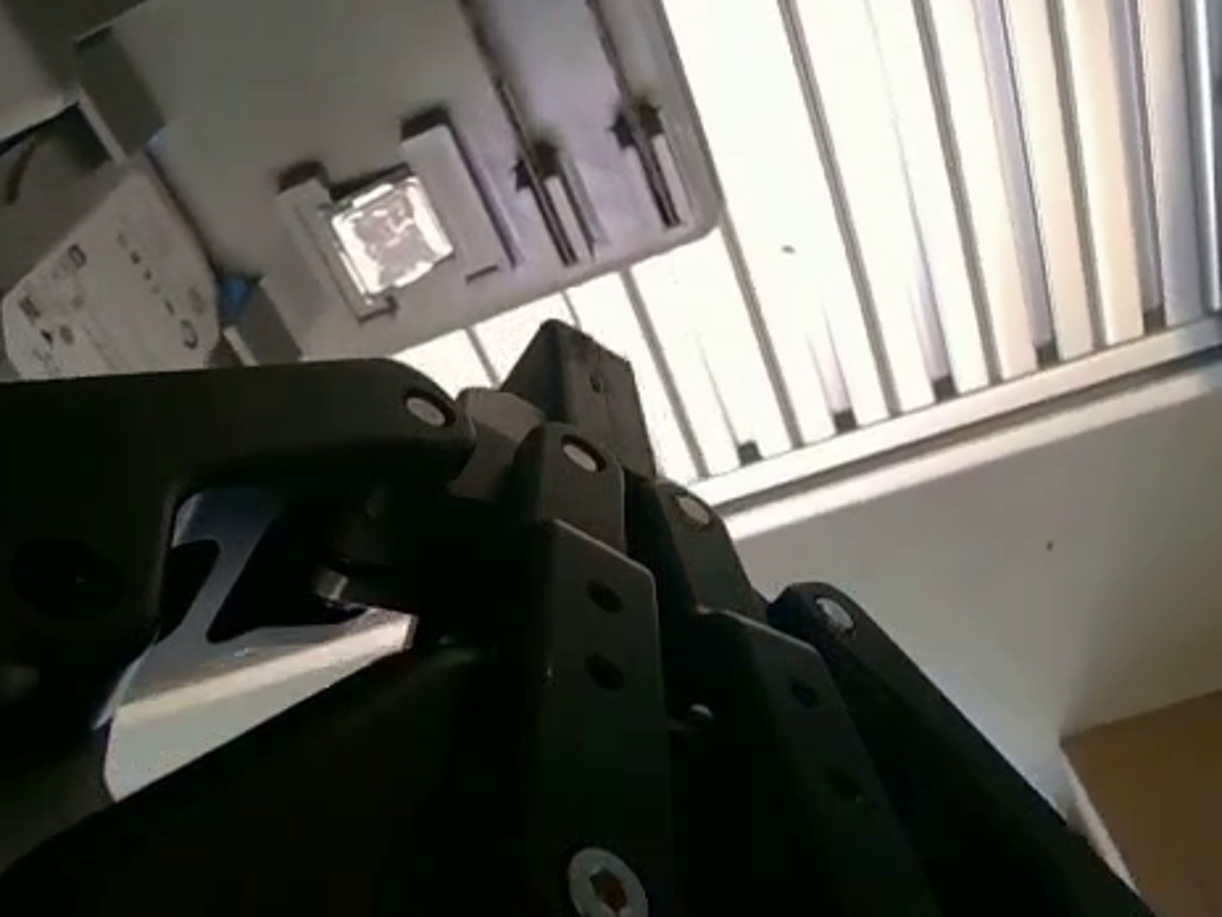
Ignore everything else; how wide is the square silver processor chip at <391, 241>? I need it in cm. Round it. 4 cm
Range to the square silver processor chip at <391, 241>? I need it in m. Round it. 0.36 m
